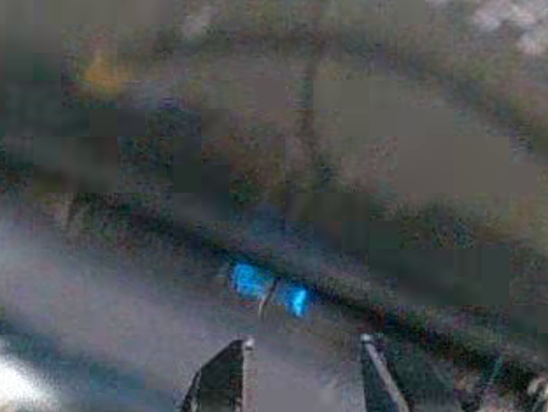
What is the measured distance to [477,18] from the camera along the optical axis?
251 mm

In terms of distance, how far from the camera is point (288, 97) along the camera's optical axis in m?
0.29

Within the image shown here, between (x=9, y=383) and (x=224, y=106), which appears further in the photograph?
(x=9, y=383)

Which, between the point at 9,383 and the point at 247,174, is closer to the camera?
the point at 247,174

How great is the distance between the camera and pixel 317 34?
0.27m

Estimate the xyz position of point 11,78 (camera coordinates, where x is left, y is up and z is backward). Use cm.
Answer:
(11.9, 5.8, -32.1)

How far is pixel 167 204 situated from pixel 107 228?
0.03m

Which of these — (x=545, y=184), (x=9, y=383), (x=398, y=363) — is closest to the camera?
(x=398, y=363)

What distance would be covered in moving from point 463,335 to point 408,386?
194 mm

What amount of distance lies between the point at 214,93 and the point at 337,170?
59mm

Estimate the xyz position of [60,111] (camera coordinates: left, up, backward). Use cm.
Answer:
(9.7, 4.3, -32.1)

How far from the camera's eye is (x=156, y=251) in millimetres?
301

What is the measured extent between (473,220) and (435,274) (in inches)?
1.05

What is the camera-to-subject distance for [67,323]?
33.3 cm

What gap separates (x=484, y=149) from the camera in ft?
0.88

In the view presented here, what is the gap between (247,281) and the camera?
0.954ft

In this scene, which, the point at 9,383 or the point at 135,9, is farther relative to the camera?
the point at 9,383

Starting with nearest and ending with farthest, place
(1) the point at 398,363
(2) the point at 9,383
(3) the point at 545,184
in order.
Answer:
(1) the point at 398,363 → (3) the point at 545,184 → (2) the point at 9,383

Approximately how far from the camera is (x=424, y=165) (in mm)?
279

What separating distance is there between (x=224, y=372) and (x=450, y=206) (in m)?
0.20

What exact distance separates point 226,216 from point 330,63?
0.08 metres

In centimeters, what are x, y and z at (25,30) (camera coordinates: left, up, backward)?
(10.8, 7.6, -30.9)

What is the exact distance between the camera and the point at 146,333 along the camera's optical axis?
0.31m
